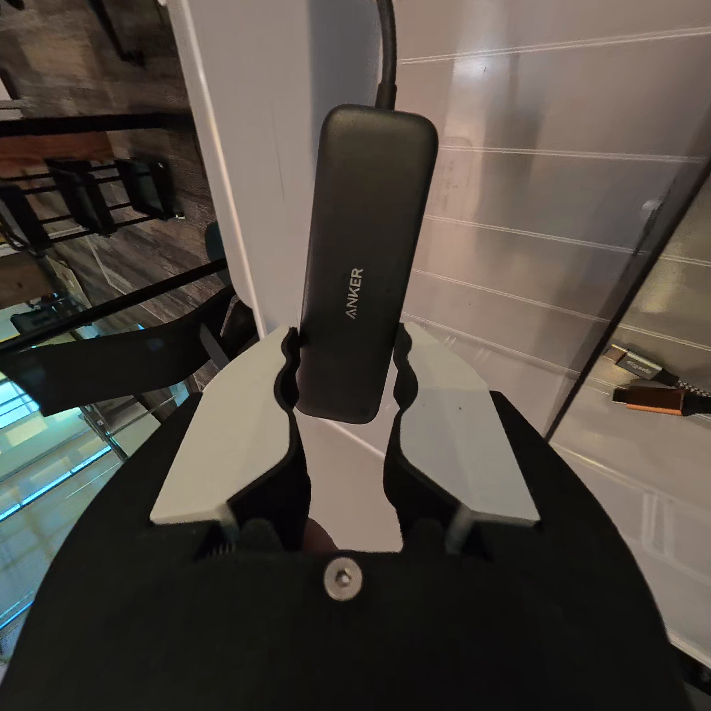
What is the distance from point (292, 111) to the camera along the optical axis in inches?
8.28

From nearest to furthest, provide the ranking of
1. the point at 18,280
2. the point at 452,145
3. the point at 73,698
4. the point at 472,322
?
the point at 73,698 < the point at 452,145 < the point at 472,322 < the point at 18,280

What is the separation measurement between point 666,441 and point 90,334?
606.7cm

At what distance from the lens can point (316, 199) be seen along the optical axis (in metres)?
0.116

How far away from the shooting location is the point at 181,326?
87.0 cm

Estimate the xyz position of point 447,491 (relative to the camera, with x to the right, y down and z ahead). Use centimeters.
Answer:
(1.8, 2.7, 6.6)

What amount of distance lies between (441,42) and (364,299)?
126 millimetres

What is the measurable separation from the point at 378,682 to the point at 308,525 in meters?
0.083

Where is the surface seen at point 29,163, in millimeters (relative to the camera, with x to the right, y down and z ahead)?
(-1691, -998, 1611)

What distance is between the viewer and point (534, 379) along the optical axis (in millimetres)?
204

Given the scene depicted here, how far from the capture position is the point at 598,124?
0.430 feet

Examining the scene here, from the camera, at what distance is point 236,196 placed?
137mm

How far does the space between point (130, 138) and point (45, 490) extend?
533.9 cm

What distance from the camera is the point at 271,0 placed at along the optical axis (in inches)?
7.14

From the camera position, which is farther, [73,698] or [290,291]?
[290,291]

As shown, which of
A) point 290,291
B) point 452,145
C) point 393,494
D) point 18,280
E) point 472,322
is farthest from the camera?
point 18,280

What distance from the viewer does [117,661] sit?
0.040 meters

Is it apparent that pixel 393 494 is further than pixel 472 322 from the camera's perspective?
No

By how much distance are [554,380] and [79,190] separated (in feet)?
6.409

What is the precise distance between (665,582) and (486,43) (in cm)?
22.2

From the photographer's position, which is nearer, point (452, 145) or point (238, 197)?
point (238, 197)

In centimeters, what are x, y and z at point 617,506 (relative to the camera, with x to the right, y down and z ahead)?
(11.1, 6.4, 14.1)

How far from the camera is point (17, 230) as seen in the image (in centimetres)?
128.9
